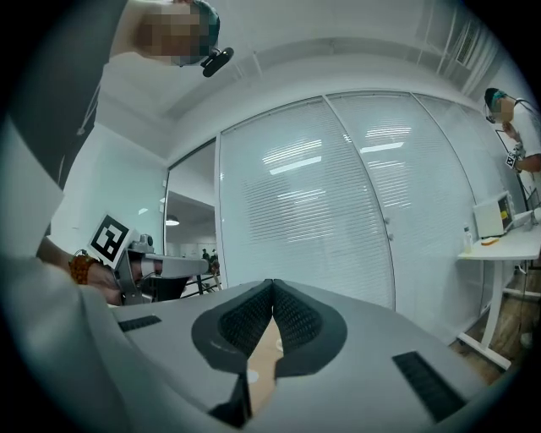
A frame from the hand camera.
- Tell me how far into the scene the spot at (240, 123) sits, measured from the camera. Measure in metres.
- The depth is 1.100 metres.
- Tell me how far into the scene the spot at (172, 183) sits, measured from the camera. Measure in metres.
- The depth is 1.457 metres.
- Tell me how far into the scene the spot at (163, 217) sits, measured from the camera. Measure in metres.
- The depth is 1.267 metres.
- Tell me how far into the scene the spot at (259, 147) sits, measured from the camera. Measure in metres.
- The depth is 0.985 metres.
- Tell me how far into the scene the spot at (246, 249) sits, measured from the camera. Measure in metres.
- The depth is 0.849 metres.
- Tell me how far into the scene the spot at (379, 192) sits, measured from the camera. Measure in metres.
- The depth is 0.637 metres.
